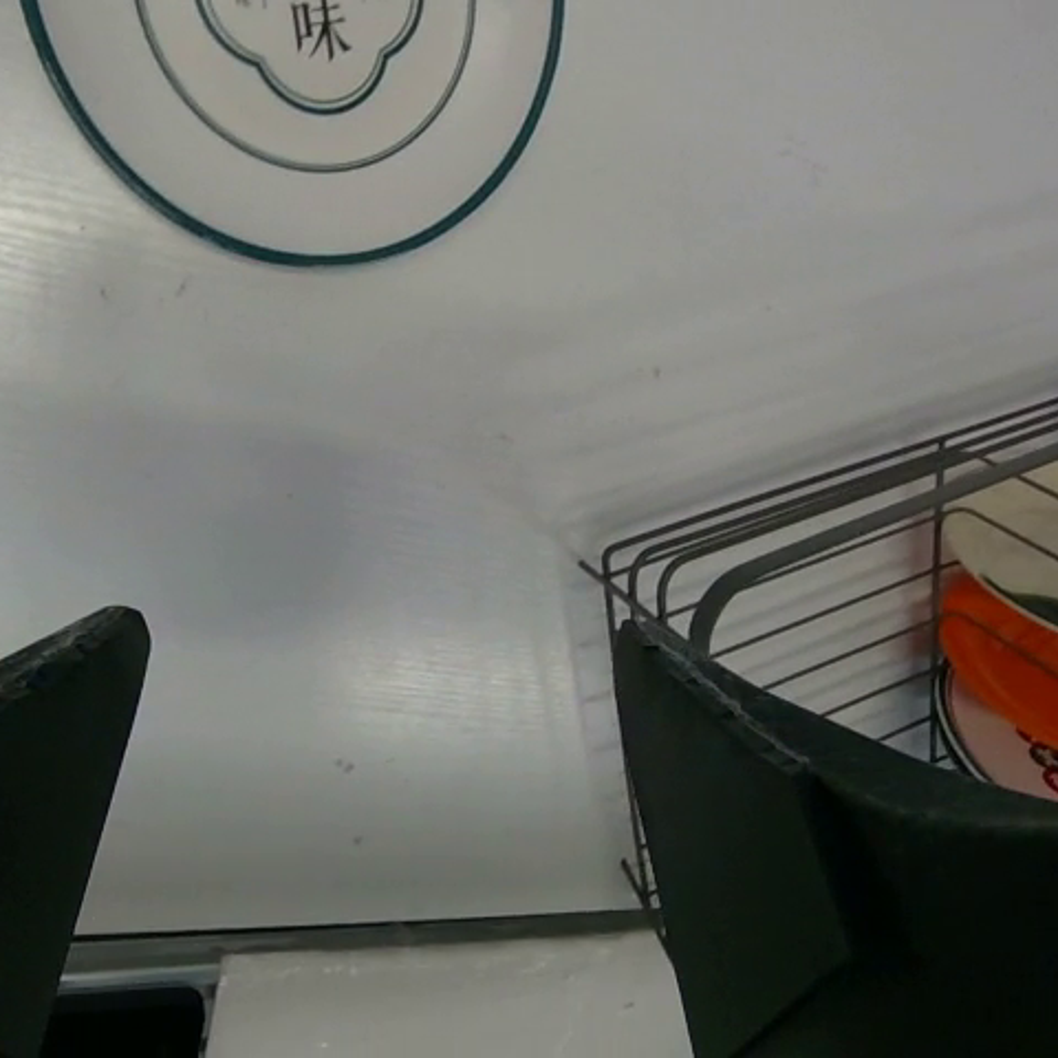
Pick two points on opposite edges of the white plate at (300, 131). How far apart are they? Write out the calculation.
Actual size ≈ 16.3 cm
Edge pixels: (84, 132), (532, 132)
Size in pixels = 532 − 84 = 448 px
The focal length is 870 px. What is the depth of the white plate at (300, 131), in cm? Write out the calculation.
Depth = focal length × actual size ÷ size in pixels = 870 × 16.3 ÷ 448 = 31.7 cm
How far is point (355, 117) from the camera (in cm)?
31.1
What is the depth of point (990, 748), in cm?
43.4
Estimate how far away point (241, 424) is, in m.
0.327
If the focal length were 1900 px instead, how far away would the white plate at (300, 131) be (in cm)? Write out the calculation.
Depth = focal length × actual size ÷ size in pixels = 1900 × 16.3 ÷ 448 = 69.1 cm
